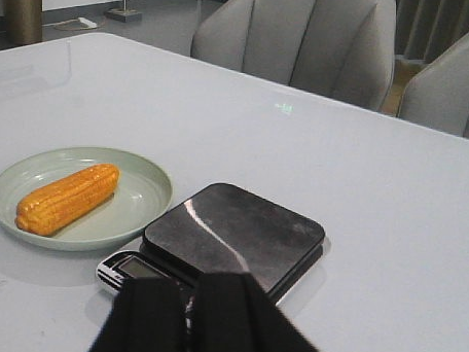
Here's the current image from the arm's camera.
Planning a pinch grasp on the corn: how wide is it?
My estimate is 4.4 cm.
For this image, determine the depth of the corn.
Around 50.3 cm.
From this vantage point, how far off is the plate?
About 59.1 cm from the camera.
